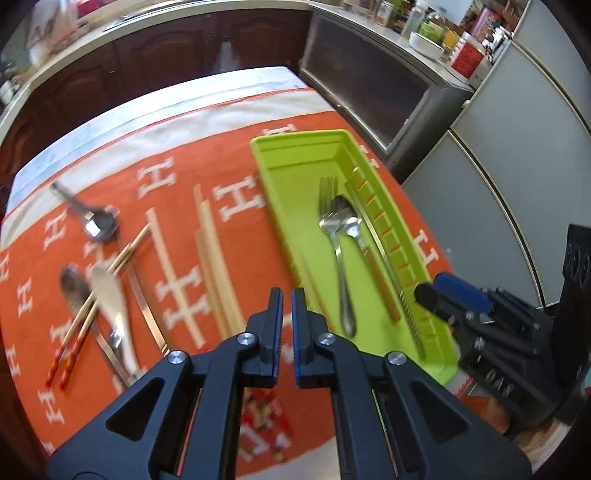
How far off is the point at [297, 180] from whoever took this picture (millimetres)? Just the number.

257

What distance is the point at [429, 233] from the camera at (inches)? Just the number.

10.2

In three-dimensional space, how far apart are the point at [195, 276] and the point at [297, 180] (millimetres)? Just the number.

151

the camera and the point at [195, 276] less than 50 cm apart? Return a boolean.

true

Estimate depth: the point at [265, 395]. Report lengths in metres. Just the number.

0.156

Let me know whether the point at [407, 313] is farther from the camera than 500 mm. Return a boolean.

false

